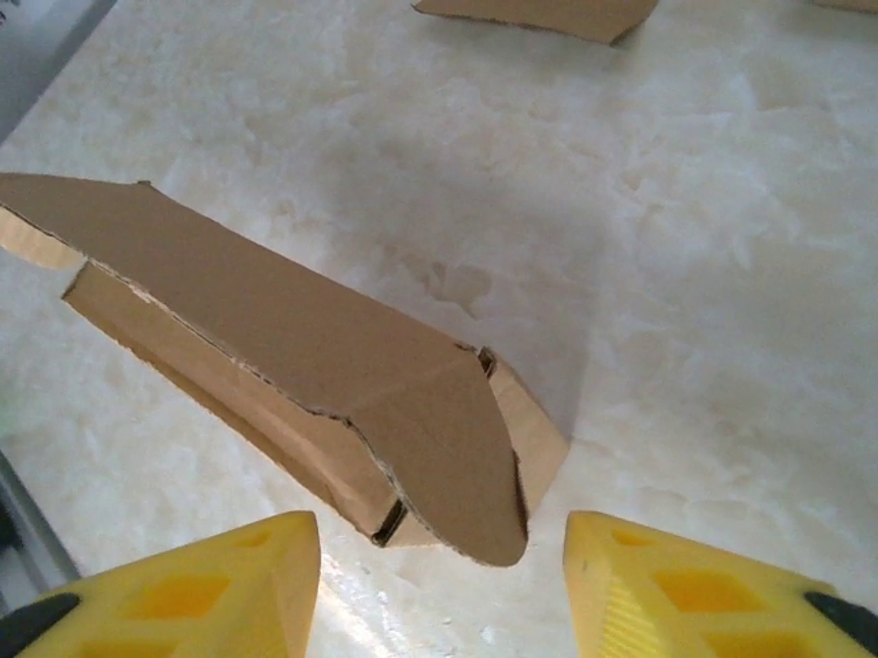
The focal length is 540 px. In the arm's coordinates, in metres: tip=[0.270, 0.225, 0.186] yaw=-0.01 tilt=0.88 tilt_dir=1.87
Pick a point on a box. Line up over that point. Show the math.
Box: pixel (406, 425)
Where the gripper would land: (456, 539)
Error right in the picture ≈ -0.006 m
Error up in the picture ≈ 0.020 m
Picture right, in the arm's axes = (cos(yaw), sin(yaw)) = (cos(-0.01), sin(-0.01)) = (1.000, -0.010)
Picture up, in the arm's axes = (-sin(yaw), cos(yaw)) = (0.010, 1.000)
Move = error right · picture right + error up · picture up = -0.006 · (1.000, -0.010) + 0.020 · (0.010, 1.000) = (-0.006, 0.020) m
Goal = tip + move = (0.270, 0.225) + (-0.006, 0.020) = (0.264, 0.245) m
Length of the move = √((-0.006)² + 0.020²) = 0.021 m
Lined up before the move (within 0.02 m)? 0.021 ≥ 0.02, so no
